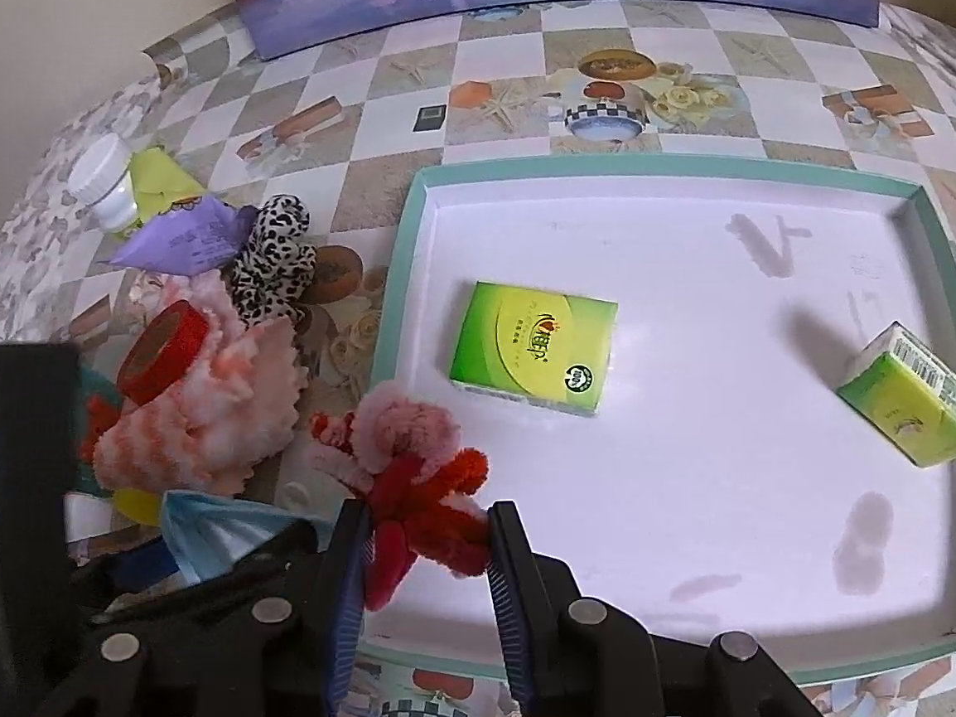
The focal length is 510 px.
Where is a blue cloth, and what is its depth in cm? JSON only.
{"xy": [208, 530], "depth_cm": 18.8}
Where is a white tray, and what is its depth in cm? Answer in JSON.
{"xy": [724, 493], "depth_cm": 18.0}
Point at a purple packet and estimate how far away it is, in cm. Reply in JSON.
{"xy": [195, 239], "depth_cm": 24.9}
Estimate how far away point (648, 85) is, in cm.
26.5
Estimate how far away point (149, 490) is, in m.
0.217
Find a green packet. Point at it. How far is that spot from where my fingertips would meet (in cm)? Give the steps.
Where the fingertips would meet: at (426, 520), depth ~ 12.9 cm
Green packet: at (539, 347), depth ~ 20.1 cm
Ahead = object depth - fingertip depth = 20.1 - 12.9 = 7.2 cm
Right of the fingertips ~ 4.6 cm
Down from the fingertips ~ -5.0 cm
Total distance = sqrt(ahead**2 + right**2 + down**2) = sqrt(7.2**2 + 4.6**2 + (-5.0)**2) = 9.9 cm
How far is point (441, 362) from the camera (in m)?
0.241
